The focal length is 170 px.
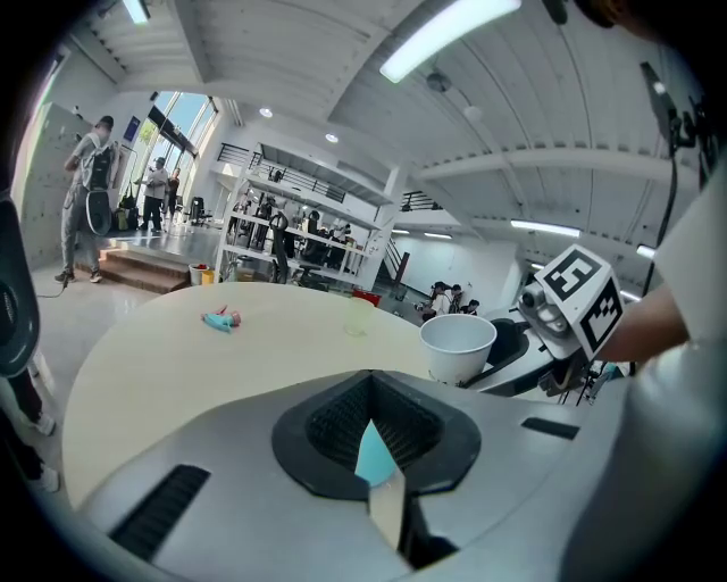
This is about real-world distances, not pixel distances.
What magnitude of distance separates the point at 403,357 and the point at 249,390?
0.394 metres

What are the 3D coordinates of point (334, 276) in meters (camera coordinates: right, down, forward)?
(-0.455, -0.174, 2.303)

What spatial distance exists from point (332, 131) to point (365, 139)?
535 millimetres

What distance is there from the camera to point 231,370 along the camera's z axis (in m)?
0.224

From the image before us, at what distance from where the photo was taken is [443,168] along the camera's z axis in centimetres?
235.7

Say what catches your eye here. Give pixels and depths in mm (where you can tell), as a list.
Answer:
- cup [457,347]: 185 mm
- teal container [375,451]

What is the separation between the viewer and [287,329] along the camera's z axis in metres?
0.416

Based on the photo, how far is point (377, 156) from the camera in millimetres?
2421

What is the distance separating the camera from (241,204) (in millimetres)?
1465

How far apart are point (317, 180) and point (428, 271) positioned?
175.61 inches

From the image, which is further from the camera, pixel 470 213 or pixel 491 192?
pixel 470 213

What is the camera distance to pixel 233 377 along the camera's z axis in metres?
0.213

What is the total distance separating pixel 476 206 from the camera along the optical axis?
325.4cm

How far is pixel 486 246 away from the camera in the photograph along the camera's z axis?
4303 mm

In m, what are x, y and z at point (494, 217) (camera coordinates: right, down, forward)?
(2.990, -1.698, 3.332)

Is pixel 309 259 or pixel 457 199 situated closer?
pixel 309 259

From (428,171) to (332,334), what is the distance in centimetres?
333.8

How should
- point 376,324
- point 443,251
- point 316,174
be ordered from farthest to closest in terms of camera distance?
point 443,251 > point 316,174 > point 376,324
